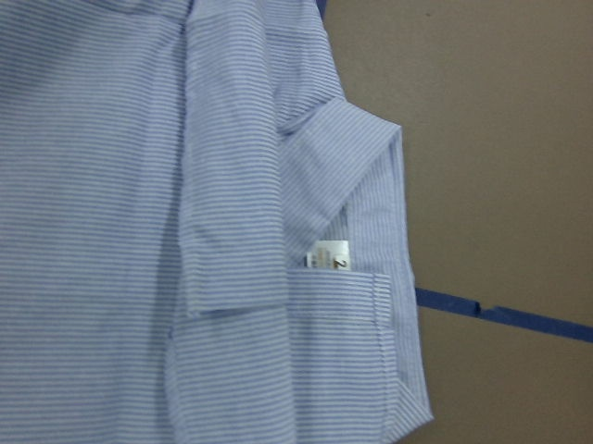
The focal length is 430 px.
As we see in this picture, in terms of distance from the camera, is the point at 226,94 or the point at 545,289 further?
the point at 545,289

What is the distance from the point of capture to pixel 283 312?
20.4 centimetres

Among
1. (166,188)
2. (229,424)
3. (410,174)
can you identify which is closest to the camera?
(229,424)

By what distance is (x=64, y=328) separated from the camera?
194mm

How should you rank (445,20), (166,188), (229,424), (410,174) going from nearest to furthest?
(229,424) < (166,188) < (410,174) < (445,20)

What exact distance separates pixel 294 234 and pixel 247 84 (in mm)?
81

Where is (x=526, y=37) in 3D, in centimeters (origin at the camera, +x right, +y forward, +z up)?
(15.5, 29.0, 12.5)

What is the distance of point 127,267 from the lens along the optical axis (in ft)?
0.67

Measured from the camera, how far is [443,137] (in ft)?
0.87

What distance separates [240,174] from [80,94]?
0.09 m

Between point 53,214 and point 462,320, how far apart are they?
0.22 metres

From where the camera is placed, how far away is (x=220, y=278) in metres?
0.20

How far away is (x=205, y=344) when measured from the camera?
0.640 feet

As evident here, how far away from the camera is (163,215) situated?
0.21 metres

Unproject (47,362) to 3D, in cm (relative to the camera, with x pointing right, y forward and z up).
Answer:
(-11.1, 19.0, -6.3)

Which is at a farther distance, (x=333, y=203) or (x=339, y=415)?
(x=333, y=203)

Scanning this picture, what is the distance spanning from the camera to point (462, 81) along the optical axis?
273mm

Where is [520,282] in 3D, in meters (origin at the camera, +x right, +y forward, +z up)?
(0.134, 0.259, -0.037)

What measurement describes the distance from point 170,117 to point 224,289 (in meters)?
0.10

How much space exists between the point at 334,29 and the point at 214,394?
21.6cm

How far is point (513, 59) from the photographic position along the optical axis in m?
0.28

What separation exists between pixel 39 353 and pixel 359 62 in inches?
9.06

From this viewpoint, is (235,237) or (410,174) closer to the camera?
(235,237)
